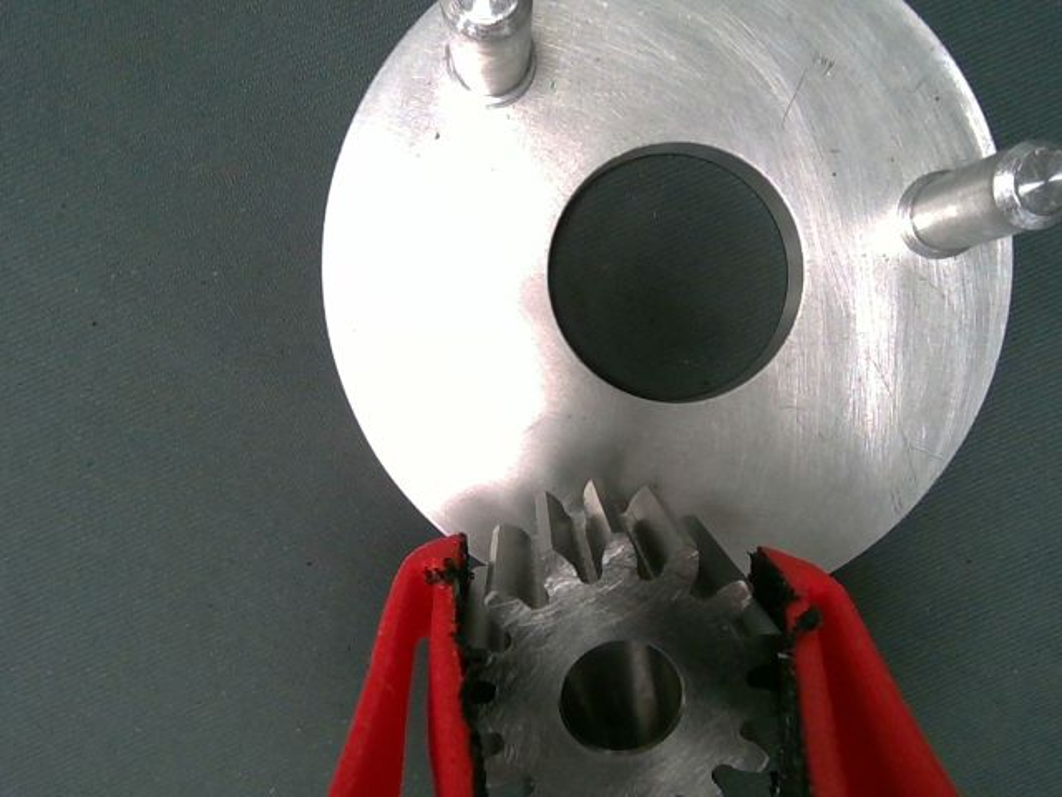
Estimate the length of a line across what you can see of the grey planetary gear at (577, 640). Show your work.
Physical size: about 3.8 cm
Opposite edges: (467, 640), (775, 640)
Size in the image = 775 - 467 = 308 px
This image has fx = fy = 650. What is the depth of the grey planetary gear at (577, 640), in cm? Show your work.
Depth = focal length * physical size / size in the image = 650 * 3.8 / 308 = 8.0 cm
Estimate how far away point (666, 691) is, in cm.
8.2
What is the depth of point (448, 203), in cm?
12.1
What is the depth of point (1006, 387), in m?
0.136
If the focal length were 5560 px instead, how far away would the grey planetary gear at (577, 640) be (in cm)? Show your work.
Depth = focal length * physical size / size in the image = 5560 * 3.8 / 308 = 68.6 cm
